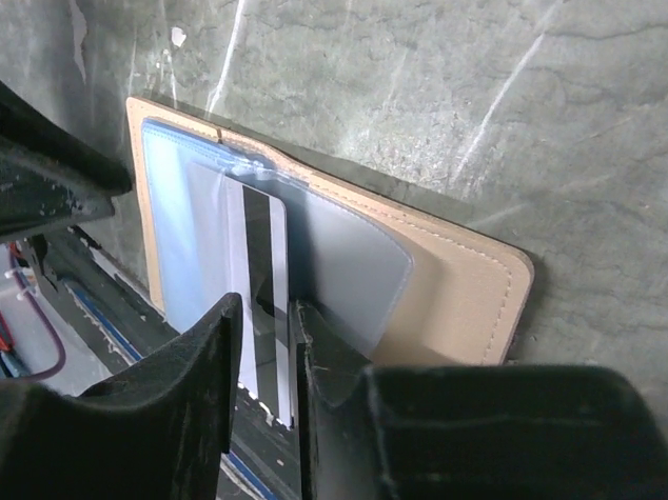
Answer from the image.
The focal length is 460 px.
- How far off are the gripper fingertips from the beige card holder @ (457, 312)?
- Looks like 0.063 m.
